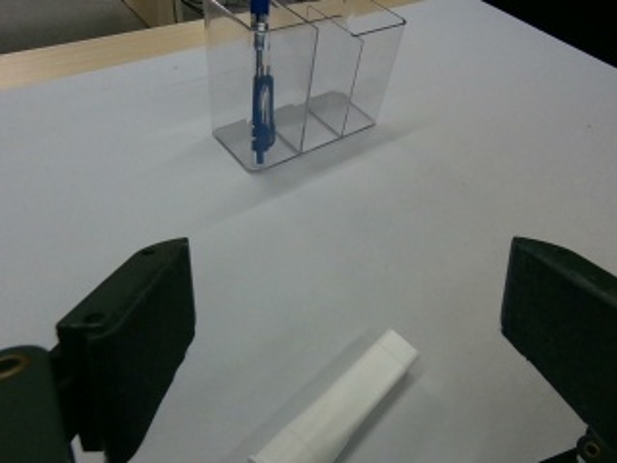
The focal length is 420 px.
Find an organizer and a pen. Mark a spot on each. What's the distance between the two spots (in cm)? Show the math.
Organizer: pixel (313, 81), depth ~ 26.7 cm
Pen: pixel (261, 91), depth ~ 24.8 cm
Gap across the image ~ 3.3 cm
Depth gap = 26.7 - 24.8 = 1.9 cm
Straight-line distance = sqrt(gap across the image**2 + depth gap**2) = sqrt(3.3**2 + 1.9**2) = 3.8 cm
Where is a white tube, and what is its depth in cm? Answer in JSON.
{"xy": [338, 409], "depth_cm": 17.7}
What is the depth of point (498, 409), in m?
0.21
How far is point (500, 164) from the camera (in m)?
0.34
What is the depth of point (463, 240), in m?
0.28
